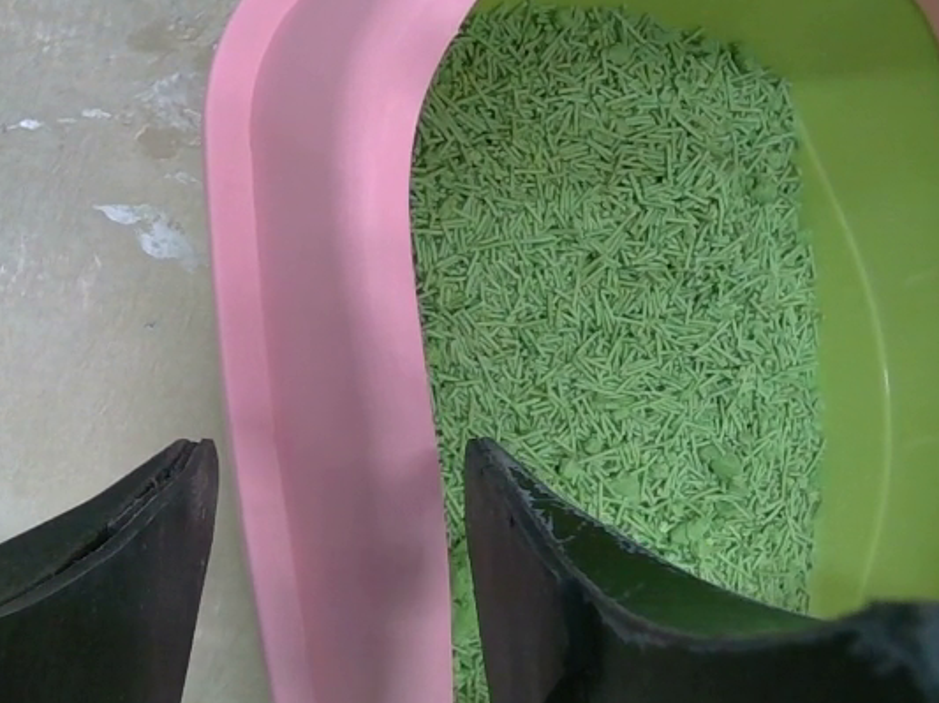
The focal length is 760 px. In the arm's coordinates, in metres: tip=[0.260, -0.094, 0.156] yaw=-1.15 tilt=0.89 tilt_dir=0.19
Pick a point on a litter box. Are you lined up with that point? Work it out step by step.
Litter box: pixel (924, 4)
Spot straight below the gripper: (301, 433)
Offset right in the image: about 0.221 m
Offset up in the image: about 0.142 m
Image right, in the arm's axes = (cos(yaw), sin(yaw)) = (cos(-1.15), sin(-1.15)) = (0.408, -0.913)
Image up, in the arm's axes = (-sin(yaw), cos(yaw)) = (0.913, 0.408)
Move = offset right * image right + offset up * image up = 0.221 * (0.408, -0.913) + 0.142 * (0.913, 0.408) = (0.220, -0.144) m
Target = tip + move = (0.260, -0.094) + (0.220, -0.144) = (0.480, -0.238) m
Distance to move = sqrt(0.220^2 + (-0.144)^2) = 0.263 m
Lined up (within 0.02 m)? 0.263 >= 0.02, so no
